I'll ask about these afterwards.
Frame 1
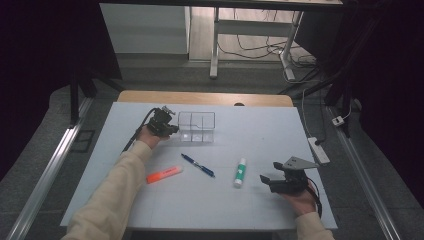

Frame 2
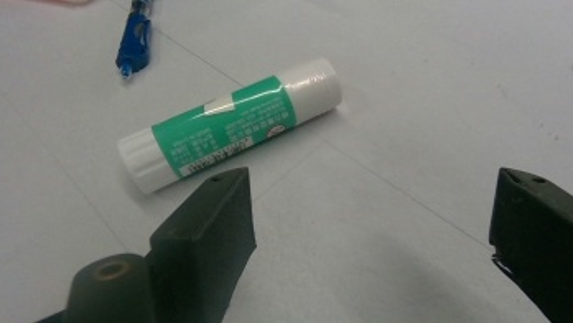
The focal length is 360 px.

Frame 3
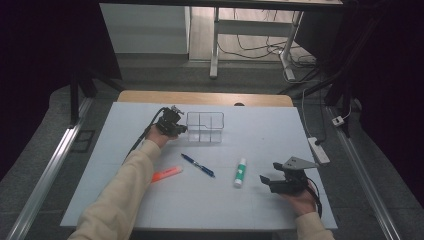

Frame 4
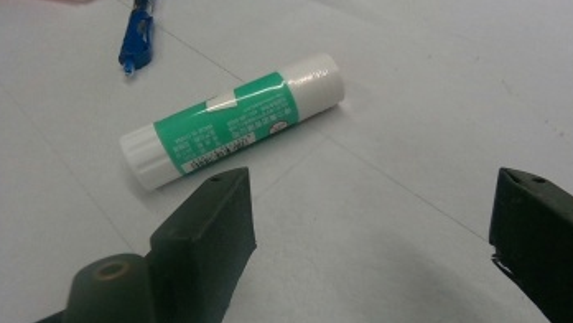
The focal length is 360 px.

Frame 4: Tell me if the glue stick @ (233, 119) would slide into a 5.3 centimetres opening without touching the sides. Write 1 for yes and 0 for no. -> 1
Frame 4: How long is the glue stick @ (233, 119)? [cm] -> 9.7 centimetres.
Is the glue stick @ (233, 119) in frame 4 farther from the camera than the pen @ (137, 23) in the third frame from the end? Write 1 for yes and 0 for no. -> 0
